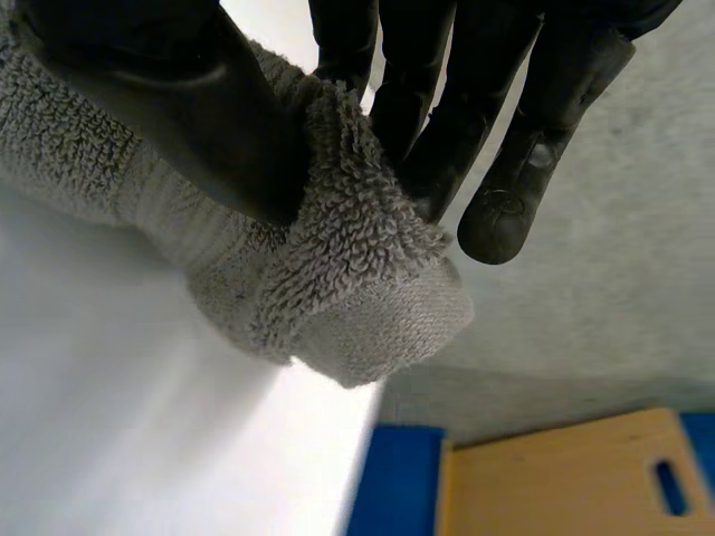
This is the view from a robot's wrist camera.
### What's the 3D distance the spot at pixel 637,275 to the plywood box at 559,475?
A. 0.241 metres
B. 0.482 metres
B.

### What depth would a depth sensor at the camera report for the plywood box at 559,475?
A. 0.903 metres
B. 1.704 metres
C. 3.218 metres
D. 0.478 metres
A.

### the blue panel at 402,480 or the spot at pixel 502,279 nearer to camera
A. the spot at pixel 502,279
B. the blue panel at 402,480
A.

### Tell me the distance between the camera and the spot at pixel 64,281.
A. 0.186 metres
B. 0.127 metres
A.

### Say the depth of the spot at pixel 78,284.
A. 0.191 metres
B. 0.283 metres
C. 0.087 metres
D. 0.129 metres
A.

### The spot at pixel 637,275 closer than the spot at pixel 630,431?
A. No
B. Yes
B.

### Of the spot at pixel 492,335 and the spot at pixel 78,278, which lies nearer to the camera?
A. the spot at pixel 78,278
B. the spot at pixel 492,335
A.

